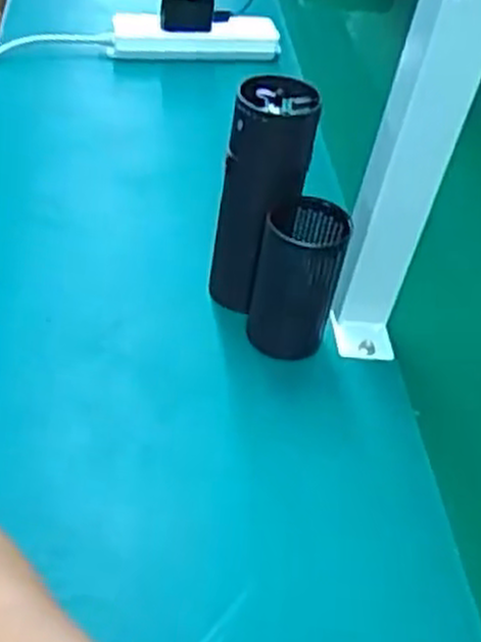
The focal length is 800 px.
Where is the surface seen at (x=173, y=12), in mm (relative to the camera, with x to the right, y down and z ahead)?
(-76, -334, 883)

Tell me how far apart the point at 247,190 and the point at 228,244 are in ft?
0.155

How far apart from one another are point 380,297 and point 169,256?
169 mm

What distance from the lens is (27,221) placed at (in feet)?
2.143

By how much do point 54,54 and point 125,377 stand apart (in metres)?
0.483

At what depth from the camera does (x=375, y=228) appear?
56.8 cm

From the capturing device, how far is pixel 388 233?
1.866 feet

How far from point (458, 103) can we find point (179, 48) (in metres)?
0.470

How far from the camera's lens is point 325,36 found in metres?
1.208

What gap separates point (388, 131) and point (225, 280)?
0.501ft

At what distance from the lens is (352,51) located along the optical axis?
1.234 metres

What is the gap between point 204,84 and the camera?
0.864 metres

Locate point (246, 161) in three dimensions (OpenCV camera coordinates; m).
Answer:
(0.002, -0.104, 0.534)

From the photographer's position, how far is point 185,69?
888mm

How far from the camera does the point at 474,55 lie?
47.8 cm

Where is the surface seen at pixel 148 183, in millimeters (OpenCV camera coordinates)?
(-84, -123, 719)

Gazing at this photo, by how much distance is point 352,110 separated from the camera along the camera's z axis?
1.264m
